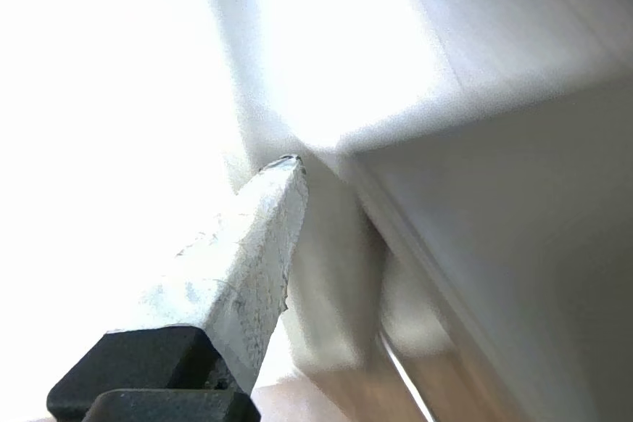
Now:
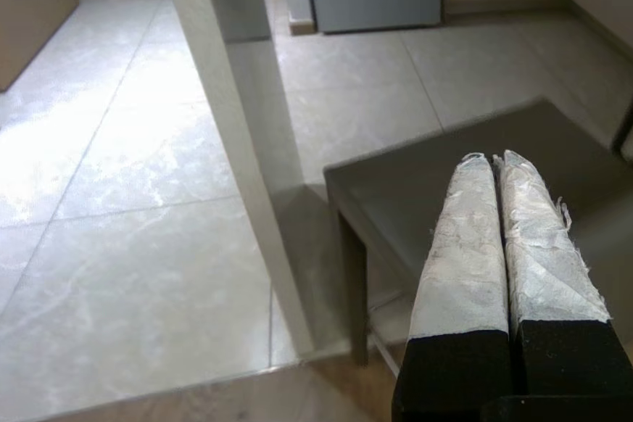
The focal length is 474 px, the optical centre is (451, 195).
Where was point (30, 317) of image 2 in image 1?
out of view
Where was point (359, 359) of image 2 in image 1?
[364, 373]
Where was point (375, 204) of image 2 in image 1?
[421, 211]
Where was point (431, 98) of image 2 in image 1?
[451, 53]
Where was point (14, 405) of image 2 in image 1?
out of view
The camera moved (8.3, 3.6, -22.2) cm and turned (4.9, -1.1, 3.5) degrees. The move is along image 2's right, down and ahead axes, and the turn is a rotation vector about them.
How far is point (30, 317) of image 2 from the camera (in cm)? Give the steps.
Match in image 1: out of view, so can't triangulate
Depth by eye ≈ 109.3 cm
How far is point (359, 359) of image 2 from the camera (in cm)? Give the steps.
Match in image 1: (364, 373)
Lens distortion: small
Corrected for the turn = (364, 373) rotated by (-4.9, 1.1, -3.5) degrees = (383, 425)
Shift in y = 425 - 359 = 66 px
Pixels from centre = 425 - 195 = 230 px
Depth = (focal length · move down - pixels from centre · move ahead) / shift = (474 · 3.6 - 230 · (-22.2)) / 66 = (1706.4 - (-5106)) / 66 = 6812.4 / 66 = 103.2 cm
